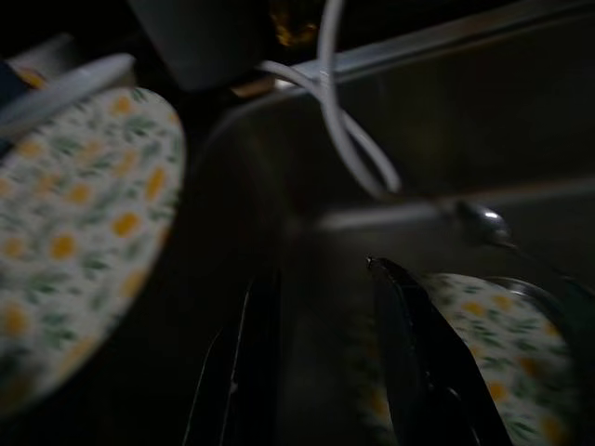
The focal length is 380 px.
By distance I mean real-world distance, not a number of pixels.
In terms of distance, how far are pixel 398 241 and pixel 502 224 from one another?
4.20 inches

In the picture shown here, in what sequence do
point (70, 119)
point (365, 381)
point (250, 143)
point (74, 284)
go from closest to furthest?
point (74, 284) → point (70, 119) → point (365, 381) → point (250, 143)

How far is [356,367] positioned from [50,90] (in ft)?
1.454

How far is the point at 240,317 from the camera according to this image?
0.261ft

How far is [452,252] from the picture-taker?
384mm

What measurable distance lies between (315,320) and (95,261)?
0.247 metres

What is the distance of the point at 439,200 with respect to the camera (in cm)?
41.8

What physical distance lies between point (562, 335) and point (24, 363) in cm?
36.5

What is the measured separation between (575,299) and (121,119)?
0.383 metres

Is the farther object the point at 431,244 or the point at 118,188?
the point at 431,244

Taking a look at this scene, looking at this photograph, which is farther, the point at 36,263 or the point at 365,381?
the point at 365,381

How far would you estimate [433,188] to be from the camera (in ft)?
1.366

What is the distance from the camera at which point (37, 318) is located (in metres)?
0.166

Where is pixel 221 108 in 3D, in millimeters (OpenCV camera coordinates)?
(-79, -113, 394)

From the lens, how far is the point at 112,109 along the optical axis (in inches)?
9.45

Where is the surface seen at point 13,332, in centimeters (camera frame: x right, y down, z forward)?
(-12.8, 5.4, 16.7)

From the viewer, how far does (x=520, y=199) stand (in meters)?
0.390

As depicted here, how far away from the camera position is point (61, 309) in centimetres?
16.2

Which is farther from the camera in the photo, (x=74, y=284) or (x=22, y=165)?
(x=22, y=165)

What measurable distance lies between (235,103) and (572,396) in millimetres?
386

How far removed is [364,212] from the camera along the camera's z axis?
431mm

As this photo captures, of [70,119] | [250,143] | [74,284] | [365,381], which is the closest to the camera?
[74,284]

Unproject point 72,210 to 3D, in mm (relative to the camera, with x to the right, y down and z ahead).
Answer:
(-125, -2, 206)
